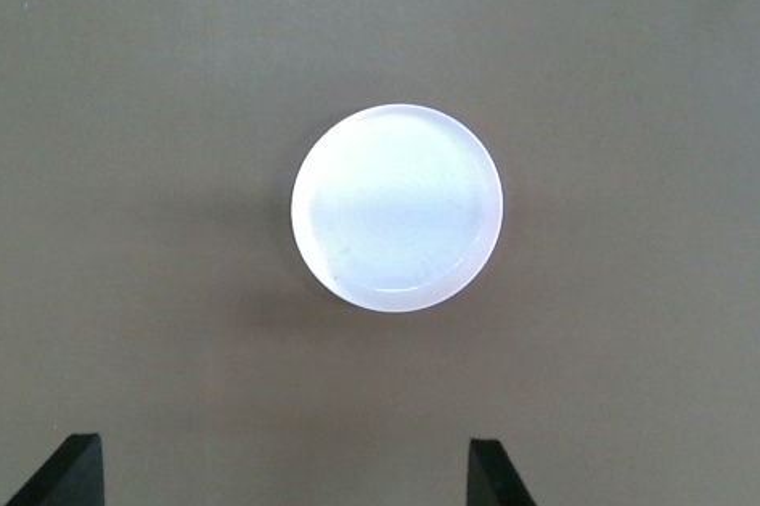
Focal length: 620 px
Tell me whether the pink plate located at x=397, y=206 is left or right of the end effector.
right
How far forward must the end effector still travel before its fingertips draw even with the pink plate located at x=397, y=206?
15.8 in
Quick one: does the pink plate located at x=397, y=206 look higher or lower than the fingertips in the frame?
higher
